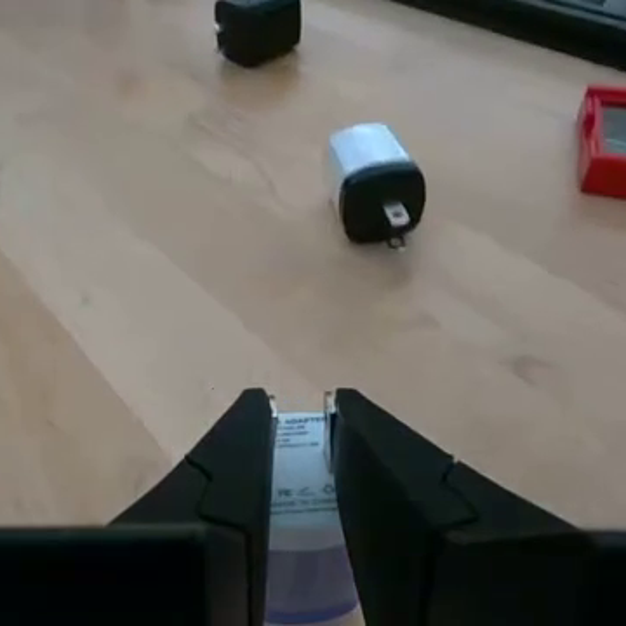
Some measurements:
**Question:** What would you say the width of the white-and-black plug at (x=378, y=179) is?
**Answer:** 29 mm

